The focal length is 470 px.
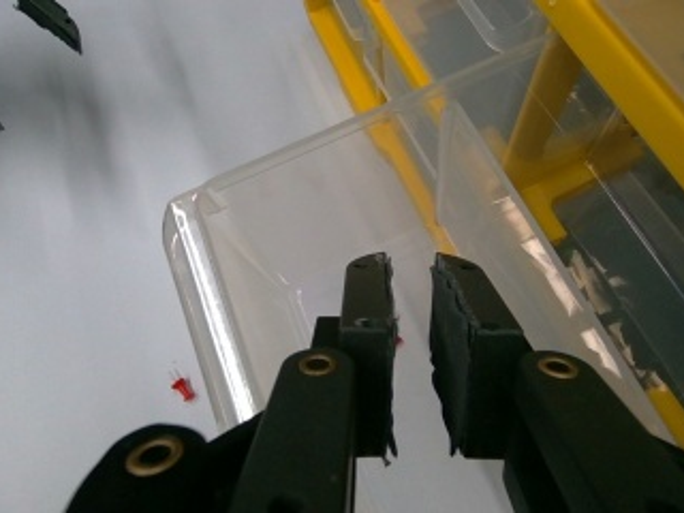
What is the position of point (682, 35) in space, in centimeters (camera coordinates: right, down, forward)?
(6.9, -4.5, 9.0)

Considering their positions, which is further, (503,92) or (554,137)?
(554,137)

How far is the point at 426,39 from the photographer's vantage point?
0.679 feet

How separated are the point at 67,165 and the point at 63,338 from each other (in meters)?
0.141

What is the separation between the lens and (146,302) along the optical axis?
12.64 inches

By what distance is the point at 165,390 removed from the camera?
0.296 m

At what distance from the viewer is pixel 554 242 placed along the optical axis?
18.3 cm

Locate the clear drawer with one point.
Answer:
(338, 204)

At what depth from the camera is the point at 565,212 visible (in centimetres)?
18.5

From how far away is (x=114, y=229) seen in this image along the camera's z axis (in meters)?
0.346

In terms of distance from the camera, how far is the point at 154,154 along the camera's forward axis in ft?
1.206

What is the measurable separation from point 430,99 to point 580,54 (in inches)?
1.41

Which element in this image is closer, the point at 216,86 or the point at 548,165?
the point at 548,165

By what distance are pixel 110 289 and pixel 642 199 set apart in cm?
32.0

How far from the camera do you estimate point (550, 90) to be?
0.134 meters

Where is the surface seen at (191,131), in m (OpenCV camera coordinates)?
(-0.119, -0.099, 0.372)

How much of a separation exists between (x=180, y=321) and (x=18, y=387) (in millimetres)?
112

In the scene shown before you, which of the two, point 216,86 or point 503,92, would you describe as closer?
point 503,92
